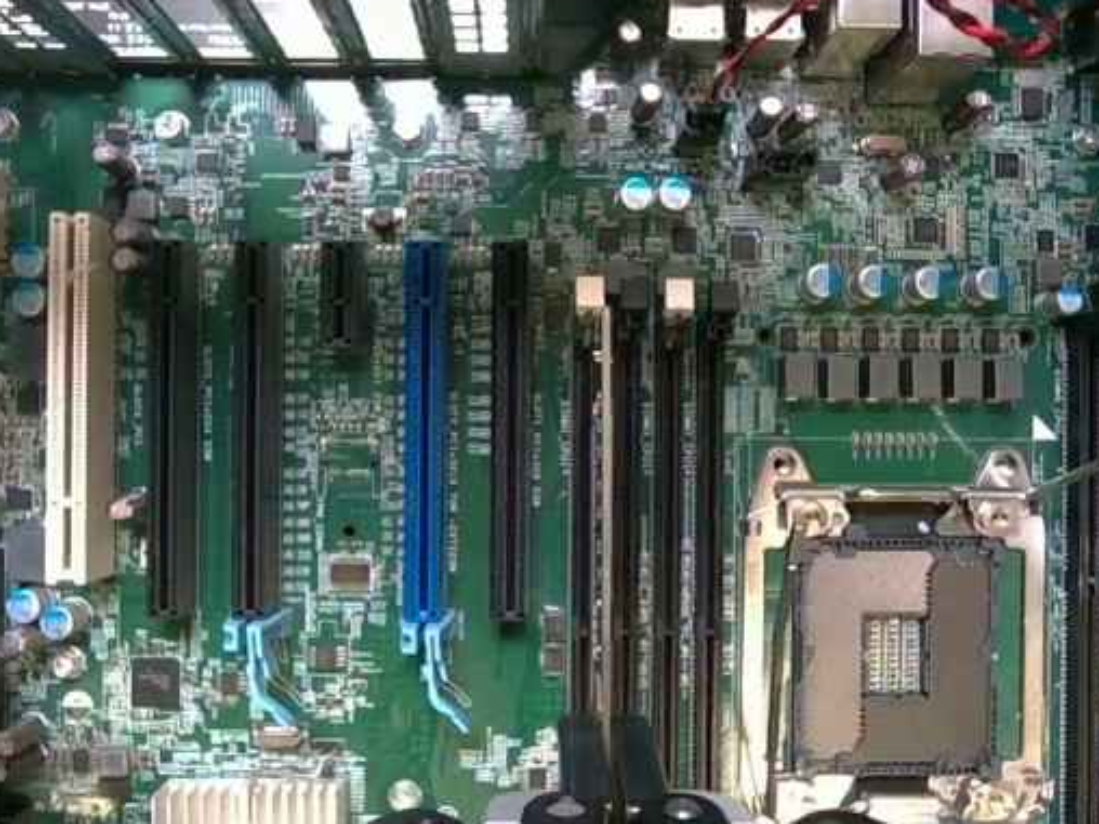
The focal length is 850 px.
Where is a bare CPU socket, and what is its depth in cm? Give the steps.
Location: (892, 643)
Edge pixels: (892, 773), (896, 541)
Span in pixels = sqrt((896 - 892)^2 + (773 - 541)^2) = 232 px
Actual span ≈ 5.8 cm
Depth = focal length * actual span / span in pixels = 850 * 5.8 / 232 = 21.2 cm
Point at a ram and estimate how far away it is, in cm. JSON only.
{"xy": [602, 524], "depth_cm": 20.9}
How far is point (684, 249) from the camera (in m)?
0.212
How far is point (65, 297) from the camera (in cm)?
19.4
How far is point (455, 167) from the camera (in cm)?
21.2
